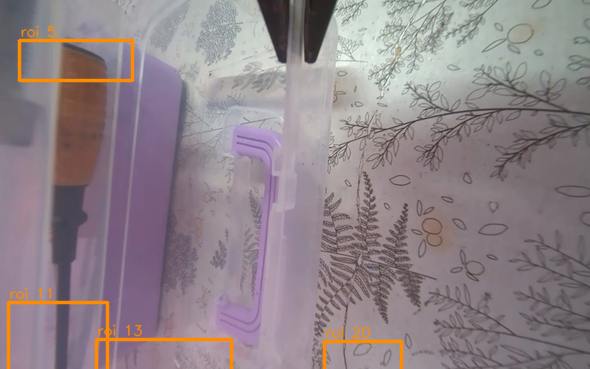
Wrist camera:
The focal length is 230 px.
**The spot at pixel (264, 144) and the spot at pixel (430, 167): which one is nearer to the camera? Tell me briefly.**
the spot at pixel (430, 167)

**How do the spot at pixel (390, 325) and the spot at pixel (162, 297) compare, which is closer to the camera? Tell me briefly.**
The spot at pixel (390, 325), it seems.

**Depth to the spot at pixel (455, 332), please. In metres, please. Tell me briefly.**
Maybe 0.113 m.

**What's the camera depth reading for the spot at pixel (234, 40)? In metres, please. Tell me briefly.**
It's about 0.204 m away.

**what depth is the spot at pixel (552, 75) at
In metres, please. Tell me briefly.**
Estimated at 0.102 m.

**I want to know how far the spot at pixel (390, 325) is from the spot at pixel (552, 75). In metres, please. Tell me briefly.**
Around 0.137 m.

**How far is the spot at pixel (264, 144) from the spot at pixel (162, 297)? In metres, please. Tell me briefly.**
About 0.176 m apart.

